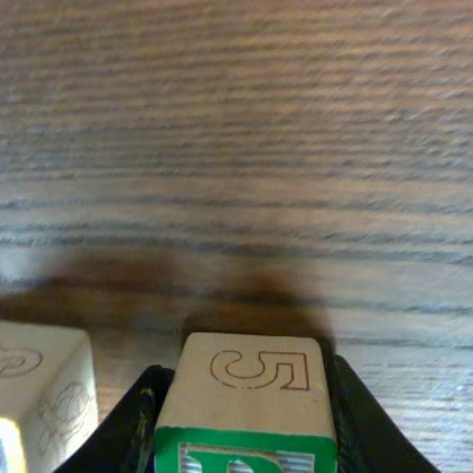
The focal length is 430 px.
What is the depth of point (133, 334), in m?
0.102
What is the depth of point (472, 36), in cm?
7.4
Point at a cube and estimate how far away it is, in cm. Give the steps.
Position in the image: (245, 415)
Edge pixels: (164, 403), (329, 403)
Size in pixels = 329 - 164 = 165 px
Actual size ≈ 2.9 cm
Distance = focal length × actual size / size in pixels = 430 × 2.9 / 165 = 7.6 cm
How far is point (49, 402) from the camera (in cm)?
8.6
